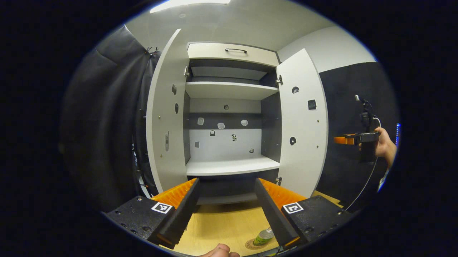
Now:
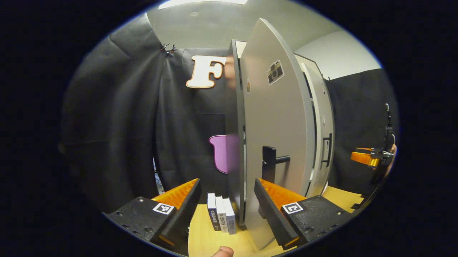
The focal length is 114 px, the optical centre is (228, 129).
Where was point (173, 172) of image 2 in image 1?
[146, 152]
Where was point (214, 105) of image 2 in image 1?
hidden
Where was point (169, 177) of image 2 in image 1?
[143, 156]
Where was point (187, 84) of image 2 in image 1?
hidden
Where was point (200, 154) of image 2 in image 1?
hidden
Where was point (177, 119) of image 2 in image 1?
hidden
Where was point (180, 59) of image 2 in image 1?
hidden
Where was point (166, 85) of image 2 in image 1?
[146, 82]
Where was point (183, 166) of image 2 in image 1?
hidden
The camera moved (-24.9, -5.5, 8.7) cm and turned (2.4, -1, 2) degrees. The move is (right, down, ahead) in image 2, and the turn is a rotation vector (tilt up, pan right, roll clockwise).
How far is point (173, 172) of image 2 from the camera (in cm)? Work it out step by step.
In image 1: (146, 152)
Lens distortion: too large to triangulate
Depth ≈ 58.7 cm
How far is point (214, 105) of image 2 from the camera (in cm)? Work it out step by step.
In image 1: hidden, so can't triangulate
Depth ≈ 66.3 cm
